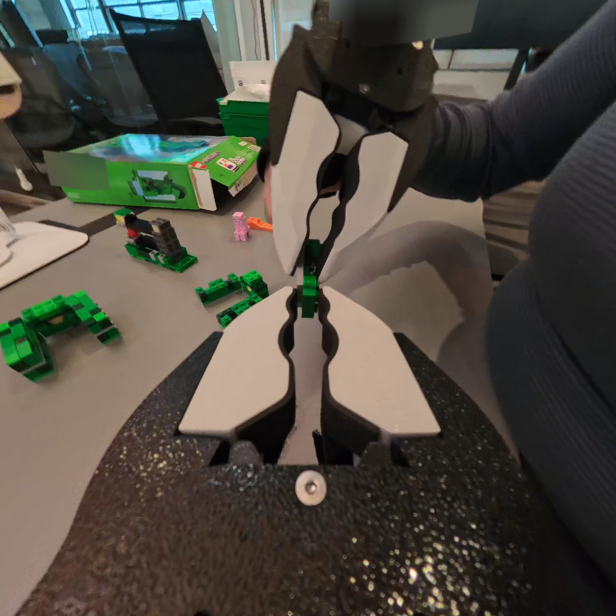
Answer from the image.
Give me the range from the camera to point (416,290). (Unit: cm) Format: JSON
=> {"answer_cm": 30.7}
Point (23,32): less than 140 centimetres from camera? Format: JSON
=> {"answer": false}
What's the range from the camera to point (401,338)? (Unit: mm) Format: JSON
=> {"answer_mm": 93}
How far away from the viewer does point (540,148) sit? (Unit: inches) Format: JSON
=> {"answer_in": 10.4}
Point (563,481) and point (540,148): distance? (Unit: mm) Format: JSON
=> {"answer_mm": 302}
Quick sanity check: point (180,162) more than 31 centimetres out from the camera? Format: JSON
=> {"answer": true}
